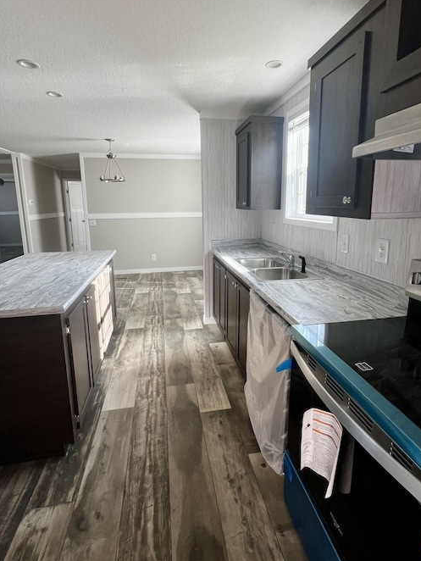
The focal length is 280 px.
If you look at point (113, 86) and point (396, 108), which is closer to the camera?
point (396, 108)

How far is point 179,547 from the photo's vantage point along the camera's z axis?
135cm

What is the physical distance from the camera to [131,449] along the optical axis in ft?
6.11

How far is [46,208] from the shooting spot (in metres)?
6.63

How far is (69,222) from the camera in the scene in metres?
7.96

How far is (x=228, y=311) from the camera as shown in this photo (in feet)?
8.91

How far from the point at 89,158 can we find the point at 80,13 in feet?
15.3

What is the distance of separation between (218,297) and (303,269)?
1.19m

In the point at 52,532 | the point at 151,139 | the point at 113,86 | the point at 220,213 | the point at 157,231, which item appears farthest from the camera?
the point at 157,231

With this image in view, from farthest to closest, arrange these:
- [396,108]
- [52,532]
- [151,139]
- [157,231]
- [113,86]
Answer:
[157,231]
[151,139]
[113,86]
[52,532]
[396,108]

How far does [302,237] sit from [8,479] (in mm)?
2562

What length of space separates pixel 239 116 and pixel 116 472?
3386 millimetres

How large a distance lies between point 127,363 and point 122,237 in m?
3.85

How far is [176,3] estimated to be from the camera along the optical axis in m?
1.32

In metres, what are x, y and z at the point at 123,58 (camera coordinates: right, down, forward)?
(-0.61, -1.58, 1.86)

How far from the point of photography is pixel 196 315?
394 centimetres

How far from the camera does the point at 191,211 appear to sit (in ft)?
20.3

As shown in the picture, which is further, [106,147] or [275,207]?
[106,147]

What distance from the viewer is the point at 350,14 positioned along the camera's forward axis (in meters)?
1.42

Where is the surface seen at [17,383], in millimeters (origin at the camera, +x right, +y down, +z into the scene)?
(-1049, 546, 1627)

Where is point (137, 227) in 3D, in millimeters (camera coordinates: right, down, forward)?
(-1566, -1188, 6078)

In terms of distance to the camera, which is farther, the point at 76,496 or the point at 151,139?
the point at 151,139

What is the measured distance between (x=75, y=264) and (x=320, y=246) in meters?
2.15
